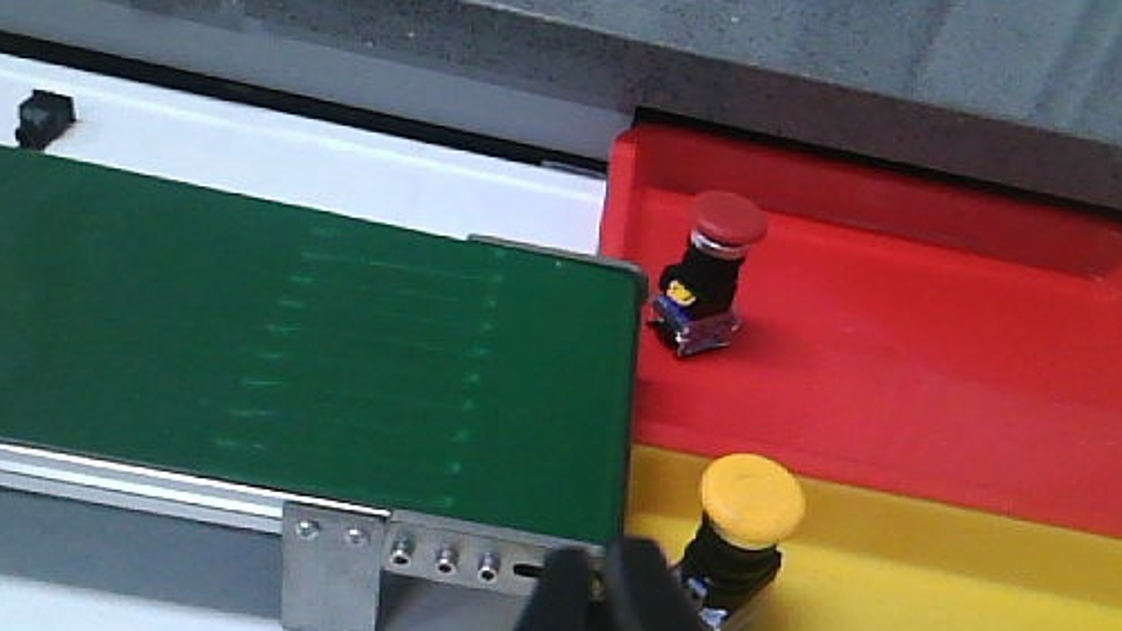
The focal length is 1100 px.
I'd like to know the width of the yellow-capped button seen at column 752, row 499. In millimeters, please. 36 mm
Which has the larger distance to the camera, the red tray or the red-capped button seen at column 728, row 218? The red tray
